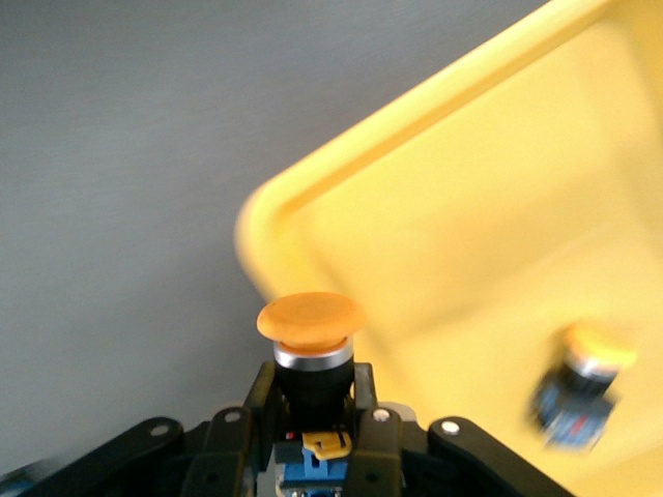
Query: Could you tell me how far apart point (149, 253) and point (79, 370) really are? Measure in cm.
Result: about 11.0cm
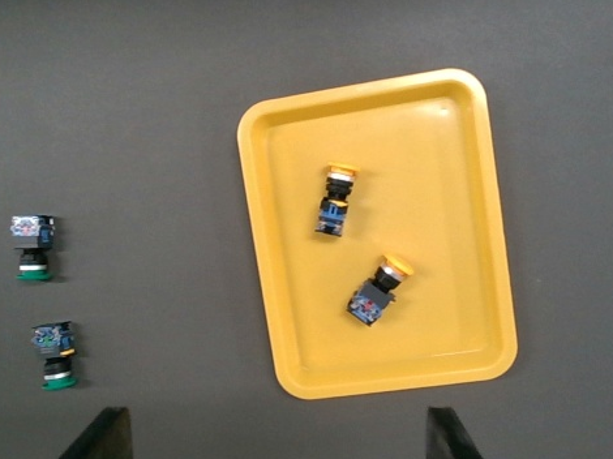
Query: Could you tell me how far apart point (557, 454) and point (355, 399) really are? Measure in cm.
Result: about 23.6cm
